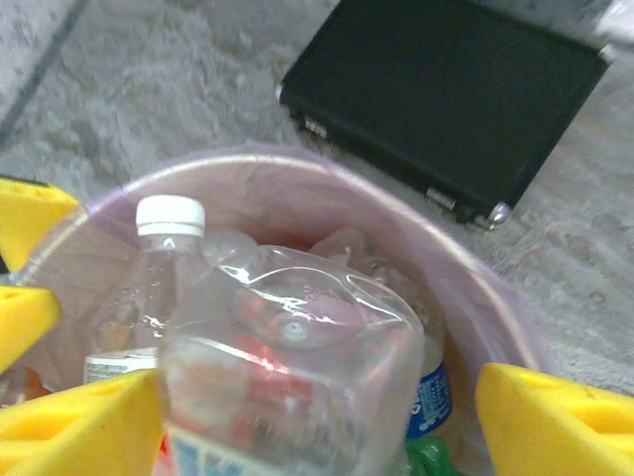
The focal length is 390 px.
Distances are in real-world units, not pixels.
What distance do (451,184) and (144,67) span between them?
0.513m

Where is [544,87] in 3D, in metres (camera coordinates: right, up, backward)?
(0.225, 0.150, -0.380)

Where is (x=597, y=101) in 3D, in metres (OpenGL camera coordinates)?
(0.312, 0.152, -0.427)

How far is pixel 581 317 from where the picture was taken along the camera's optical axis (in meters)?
0.384

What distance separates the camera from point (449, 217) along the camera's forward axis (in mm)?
439

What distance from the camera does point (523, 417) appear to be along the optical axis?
2.90 inches

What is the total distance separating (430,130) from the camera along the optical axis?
39.9cm

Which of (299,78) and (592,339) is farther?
(299,78)

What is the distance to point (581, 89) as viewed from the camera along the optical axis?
0.372 meters

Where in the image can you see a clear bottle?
(288, 377)

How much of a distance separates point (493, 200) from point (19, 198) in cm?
37.0

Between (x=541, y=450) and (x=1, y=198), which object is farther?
(x=1, y=198)

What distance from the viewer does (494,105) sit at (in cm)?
38.9

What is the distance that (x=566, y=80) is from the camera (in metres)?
0.377

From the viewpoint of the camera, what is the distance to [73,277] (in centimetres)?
19.2

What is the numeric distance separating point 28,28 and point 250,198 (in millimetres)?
733

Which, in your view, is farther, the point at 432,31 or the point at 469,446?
the point at 432,31

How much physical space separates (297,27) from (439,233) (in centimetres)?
51.4
